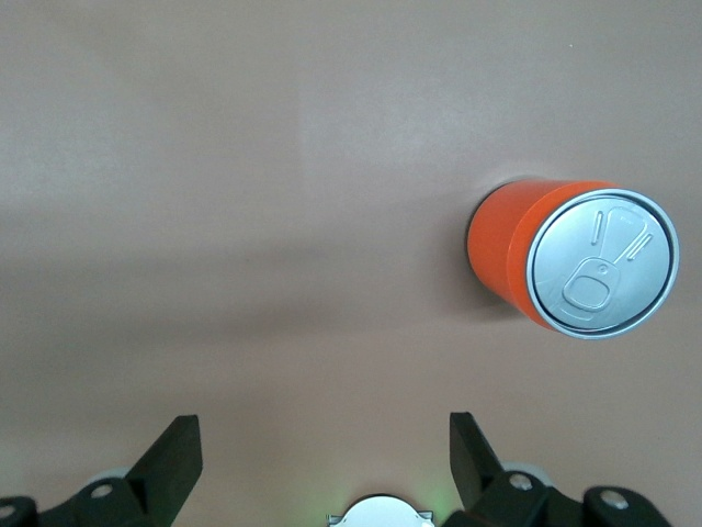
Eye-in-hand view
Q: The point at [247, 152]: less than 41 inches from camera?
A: yep
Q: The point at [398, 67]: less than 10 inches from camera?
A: nope
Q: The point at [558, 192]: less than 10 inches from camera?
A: nope
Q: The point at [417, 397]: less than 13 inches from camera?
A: nope
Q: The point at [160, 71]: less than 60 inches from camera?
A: yep
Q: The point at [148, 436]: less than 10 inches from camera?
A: nope
